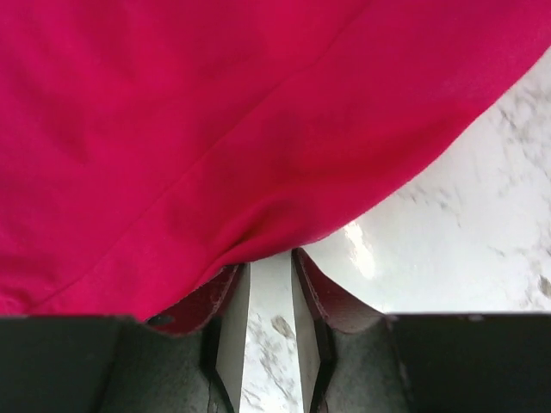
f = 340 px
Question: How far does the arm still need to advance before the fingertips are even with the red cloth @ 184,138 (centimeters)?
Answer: 2.9

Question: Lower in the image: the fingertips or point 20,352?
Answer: point 20,352

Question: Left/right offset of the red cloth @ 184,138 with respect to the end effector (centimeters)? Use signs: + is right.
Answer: -3.4

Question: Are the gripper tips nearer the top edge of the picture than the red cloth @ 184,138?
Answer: no

